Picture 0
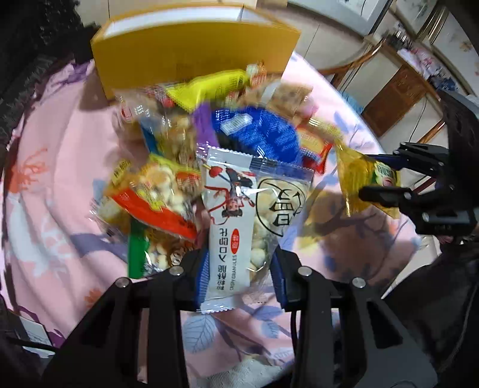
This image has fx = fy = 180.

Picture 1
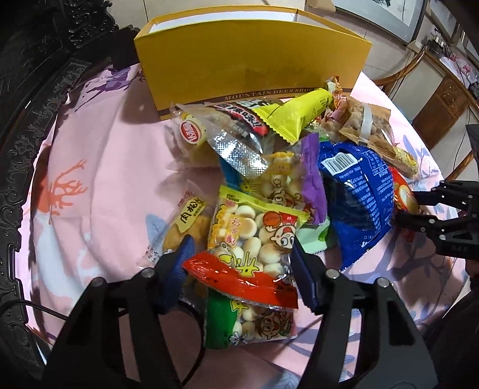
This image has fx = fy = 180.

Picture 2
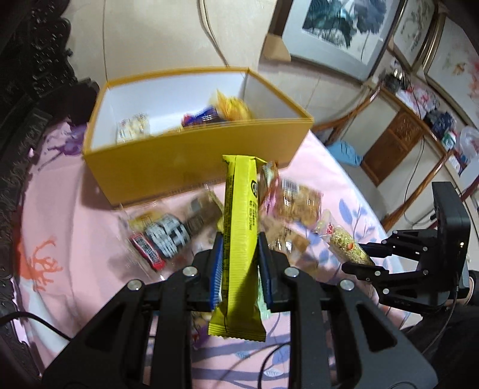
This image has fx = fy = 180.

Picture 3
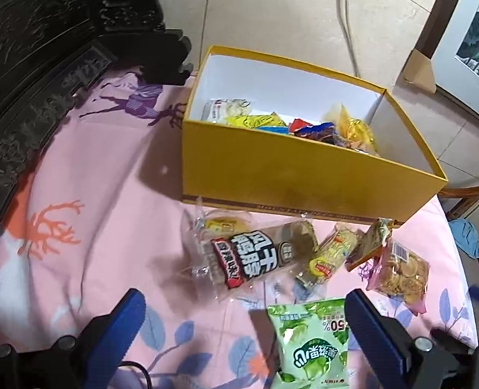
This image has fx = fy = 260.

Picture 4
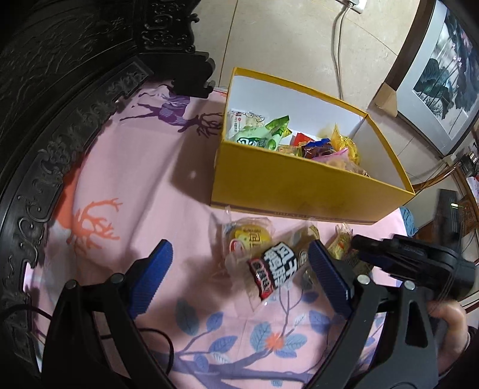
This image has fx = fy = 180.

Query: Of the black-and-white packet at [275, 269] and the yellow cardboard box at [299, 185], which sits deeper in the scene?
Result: That would be the yellow cardboard box.
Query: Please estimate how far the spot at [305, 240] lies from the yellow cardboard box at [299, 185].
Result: My estimate is 7.6 cm.
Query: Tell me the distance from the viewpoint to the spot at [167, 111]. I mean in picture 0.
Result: Around 13.6 cm.
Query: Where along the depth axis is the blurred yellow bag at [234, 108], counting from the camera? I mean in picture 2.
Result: Looks like 37.0 cm.
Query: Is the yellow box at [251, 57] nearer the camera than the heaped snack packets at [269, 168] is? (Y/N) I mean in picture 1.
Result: N
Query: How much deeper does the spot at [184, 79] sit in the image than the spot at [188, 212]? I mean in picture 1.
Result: About 3.6 cm further away.
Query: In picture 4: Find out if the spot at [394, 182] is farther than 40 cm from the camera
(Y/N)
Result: N
